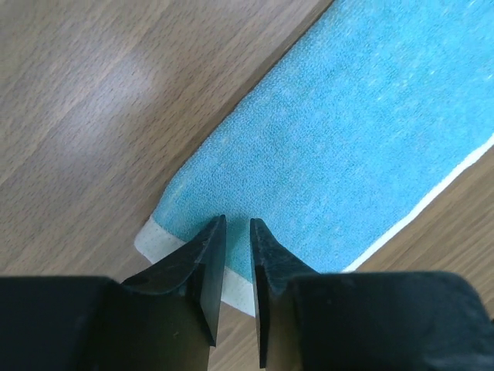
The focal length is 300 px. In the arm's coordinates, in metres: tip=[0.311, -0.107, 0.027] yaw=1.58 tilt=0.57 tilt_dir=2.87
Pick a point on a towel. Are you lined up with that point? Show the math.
Towel: at (367, 119)
Spot straight below the gripper: (234, 214)
Error right in the picture ≈ 0.068 m
Error up in the picture ≈ 0.047 m
Picture right, in the arm's axes = (cos(yaw), sin(yaw)) = (cos(1.58), sin(1.58)) = (-0.009, 1.000)
Picture up, in the arm's axes = (-sin(yaw), cos(yaw)) = (-1.000, -0.009)
Move = error right · picture right + error up · picture up = 0.068 · (-0.009, 1.000) + 0.047 · (-1.000, -0.009) = (-0.048, 0.068) m
Target = tip + move = (0.311, -0.107) + (-0.048, 0.068) = (0.263, -0.039) m
Distance to move = √((-0.048)² + 0.068²) = 0.083 m
Lined up (within 0.02 m)? 0.083 ≥ 0.02, so no
